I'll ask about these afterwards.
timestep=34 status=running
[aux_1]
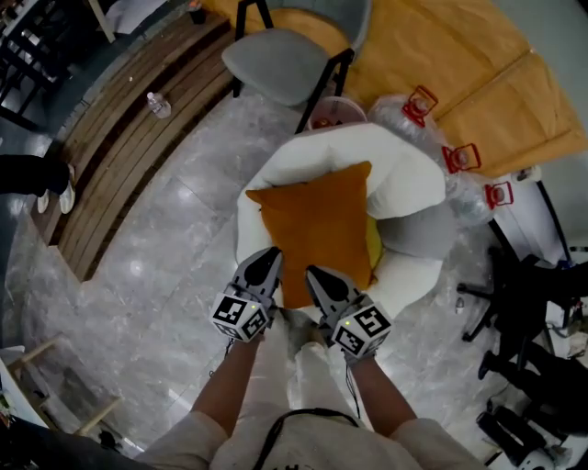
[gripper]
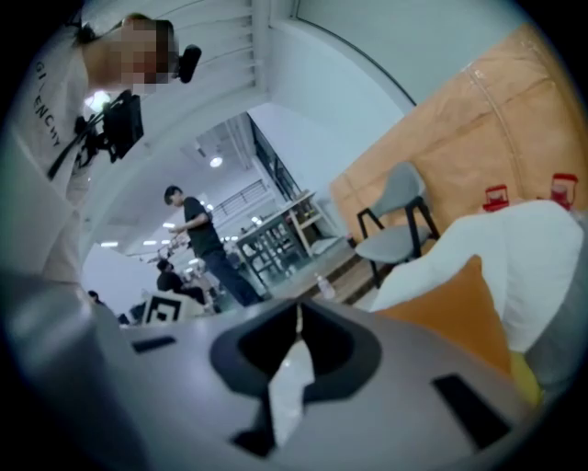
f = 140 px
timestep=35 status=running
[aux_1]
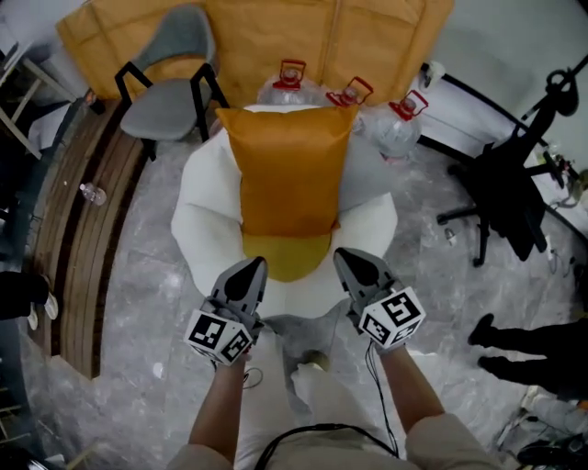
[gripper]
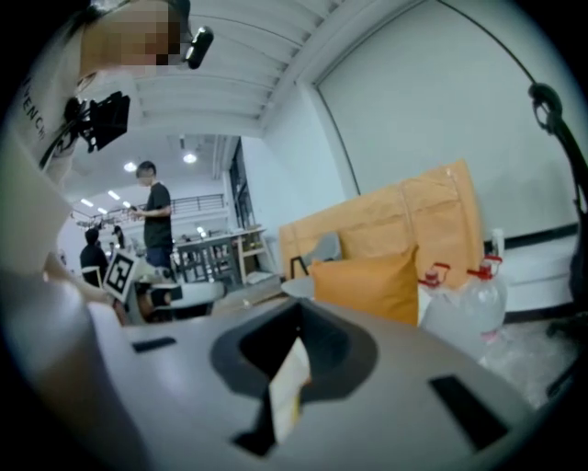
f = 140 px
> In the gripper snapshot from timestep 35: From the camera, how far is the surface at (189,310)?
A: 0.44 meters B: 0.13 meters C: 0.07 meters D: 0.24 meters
B
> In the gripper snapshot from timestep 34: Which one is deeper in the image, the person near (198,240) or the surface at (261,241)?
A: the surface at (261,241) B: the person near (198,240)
A
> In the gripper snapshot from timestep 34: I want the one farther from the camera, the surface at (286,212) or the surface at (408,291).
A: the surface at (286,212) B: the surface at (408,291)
A
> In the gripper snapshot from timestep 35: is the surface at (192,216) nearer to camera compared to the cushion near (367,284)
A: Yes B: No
B
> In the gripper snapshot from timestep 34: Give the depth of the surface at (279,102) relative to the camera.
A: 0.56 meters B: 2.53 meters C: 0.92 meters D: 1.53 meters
D
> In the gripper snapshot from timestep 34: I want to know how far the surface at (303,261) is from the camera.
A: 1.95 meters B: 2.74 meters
A
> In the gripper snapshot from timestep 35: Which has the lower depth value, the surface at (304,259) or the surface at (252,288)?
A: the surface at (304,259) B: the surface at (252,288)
A
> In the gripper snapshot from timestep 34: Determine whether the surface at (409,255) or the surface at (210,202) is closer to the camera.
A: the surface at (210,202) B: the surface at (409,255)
B
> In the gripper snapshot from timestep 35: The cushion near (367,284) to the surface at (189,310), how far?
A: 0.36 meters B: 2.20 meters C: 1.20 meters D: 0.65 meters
A
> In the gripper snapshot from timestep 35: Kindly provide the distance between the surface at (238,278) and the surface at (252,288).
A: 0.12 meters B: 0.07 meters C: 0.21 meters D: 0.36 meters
D
